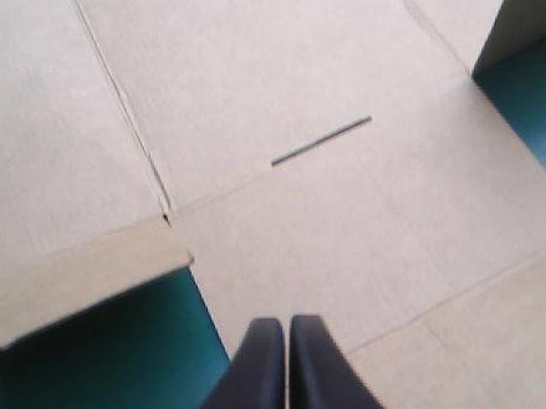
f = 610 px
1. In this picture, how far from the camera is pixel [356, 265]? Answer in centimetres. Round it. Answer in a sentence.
The z-distance from the camera to pixel [356, 265] is 29 centimetres.
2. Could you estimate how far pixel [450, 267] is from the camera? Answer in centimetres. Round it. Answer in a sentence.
Along the camera's viewing axis, pixel [450, 267] is 28 centimetres out.
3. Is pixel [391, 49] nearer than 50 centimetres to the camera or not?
Yes
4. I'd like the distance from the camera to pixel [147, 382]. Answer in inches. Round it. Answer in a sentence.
Relative to the camera, pixel [147, 382] sits at a depth of 11 inches.
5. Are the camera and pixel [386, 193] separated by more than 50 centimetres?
No
